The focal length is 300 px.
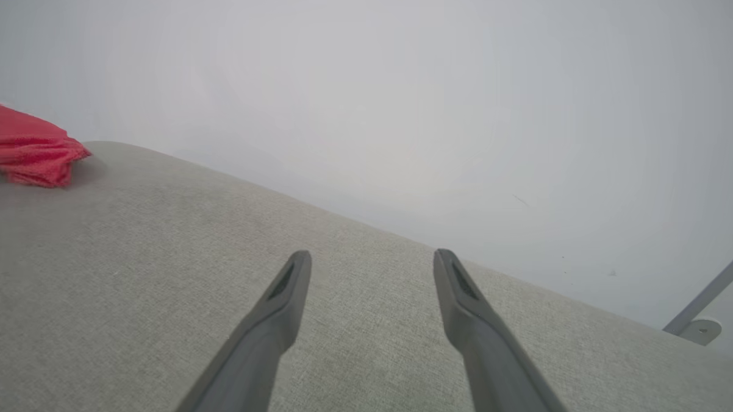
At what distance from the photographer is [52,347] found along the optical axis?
184 mm

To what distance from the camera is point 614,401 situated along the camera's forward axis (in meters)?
0.203

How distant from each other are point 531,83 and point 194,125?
1.992 ft

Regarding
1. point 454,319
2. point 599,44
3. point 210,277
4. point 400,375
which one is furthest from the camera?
point 599,44

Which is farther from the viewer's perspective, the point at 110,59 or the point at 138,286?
the point at 110,59

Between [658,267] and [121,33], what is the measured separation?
3.265ft

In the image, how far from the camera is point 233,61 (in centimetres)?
49.7

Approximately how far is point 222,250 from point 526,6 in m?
0.397

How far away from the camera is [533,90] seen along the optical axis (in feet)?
1.141

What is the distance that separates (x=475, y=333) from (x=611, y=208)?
1.370ft

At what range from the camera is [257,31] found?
0.449 m

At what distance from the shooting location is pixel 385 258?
30.1 cm

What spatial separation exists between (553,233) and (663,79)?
0.216 metres

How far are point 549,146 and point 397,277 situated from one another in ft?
0.854

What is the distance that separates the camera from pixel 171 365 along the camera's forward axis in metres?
0.184

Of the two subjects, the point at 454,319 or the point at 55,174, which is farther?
the point at 55,174

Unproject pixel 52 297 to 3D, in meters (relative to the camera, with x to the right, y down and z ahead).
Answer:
(-0.239, 0.069, 0.215)

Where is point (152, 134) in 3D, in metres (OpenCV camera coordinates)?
(-0.494, -0.164, 0.681)

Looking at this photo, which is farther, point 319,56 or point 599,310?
point 319,56

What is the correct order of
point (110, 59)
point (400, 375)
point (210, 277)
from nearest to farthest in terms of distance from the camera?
1. point (400, 375)
2. point (210, 277)
3. point (110, 59)

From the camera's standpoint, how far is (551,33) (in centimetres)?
31.3

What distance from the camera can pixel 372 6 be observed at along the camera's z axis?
36.9 centimetres

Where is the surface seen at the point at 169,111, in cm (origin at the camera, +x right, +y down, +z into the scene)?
(-41.8, -20.1, 62.5)
